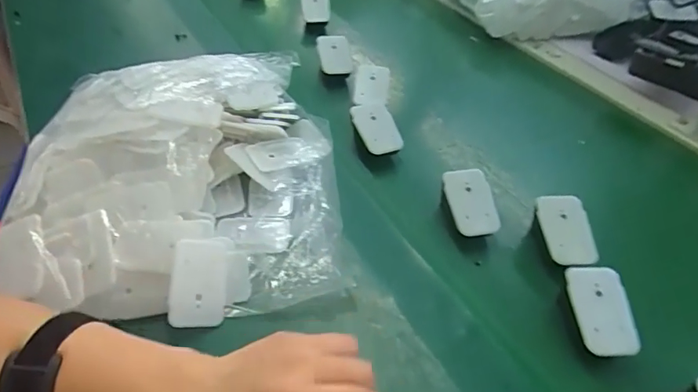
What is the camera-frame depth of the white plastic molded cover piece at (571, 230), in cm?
43.8
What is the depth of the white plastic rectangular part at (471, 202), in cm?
46.3
